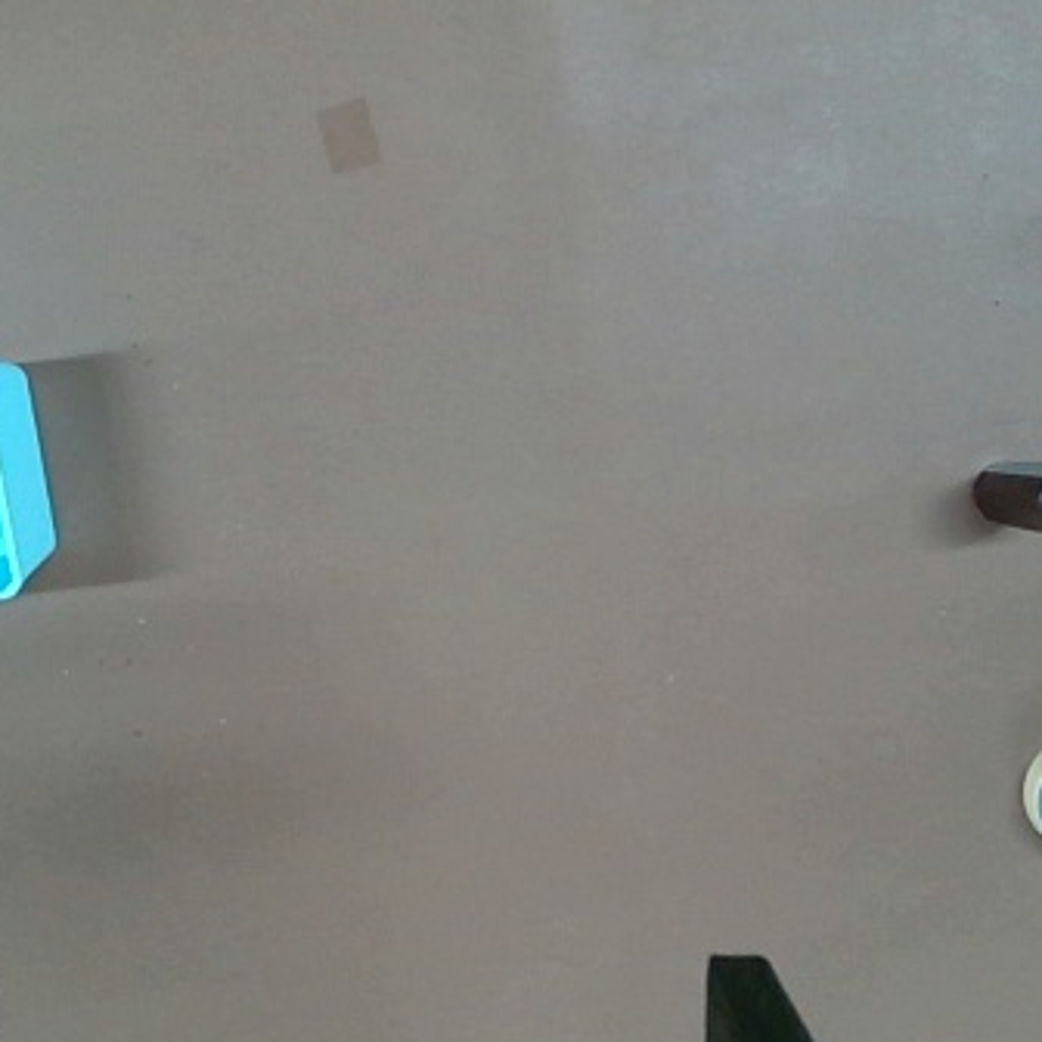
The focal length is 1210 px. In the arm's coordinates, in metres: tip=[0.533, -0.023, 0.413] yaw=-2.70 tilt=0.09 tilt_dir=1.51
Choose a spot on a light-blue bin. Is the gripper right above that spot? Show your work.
Light-blue bin: pixel (1, 488)
Spot straight below the gripper: (452, 514)
Error right in the image ≈ -0.192 m
Error up in the image ≈ 0.025 m
Image right, in the arm's axes = (cos(yaw), sin(yaw)) = (cos(-2.70), sin(-2.70)) = (-0.904, -0.427)
Image up, in the arm's axes = (-sin(yaw), cos(yaw)) = (0.427, -0.904)
Move = error right × image right + error up × image up = -0.192 × (-0.904, -0.427) + 0.025 × (0.427, -0.904) = (0.184, 0.059) m
Target = tip + move = (0.533, -0.023) + (0.184, 0.059) = (0.717, 0.036) m
Length of the move = √(0.184² + 0.059²) = 0.193 m
Lined up (within 0.02 m)? 0.193 ≥ 0.02, so no
